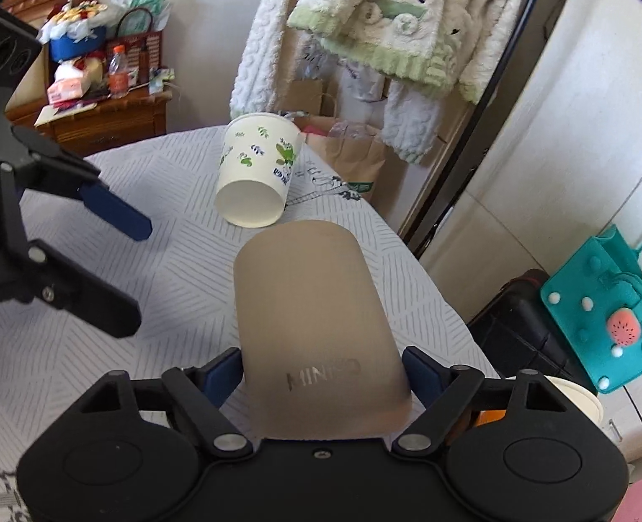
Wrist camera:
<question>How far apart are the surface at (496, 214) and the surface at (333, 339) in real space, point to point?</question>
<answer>78.3 centimeters</answer>
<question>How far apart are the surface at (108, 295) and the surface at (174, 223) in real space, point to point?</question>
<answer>15.0 centimeters</answer>
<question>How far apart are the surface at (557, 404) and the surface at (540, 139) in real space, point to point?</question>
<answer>74.8 centimeters</answer>
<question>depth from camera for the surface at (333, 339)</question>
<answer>10.9 centimeters</answer>
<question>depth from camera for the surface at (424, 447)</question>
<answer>5.1 centimeters</answer>
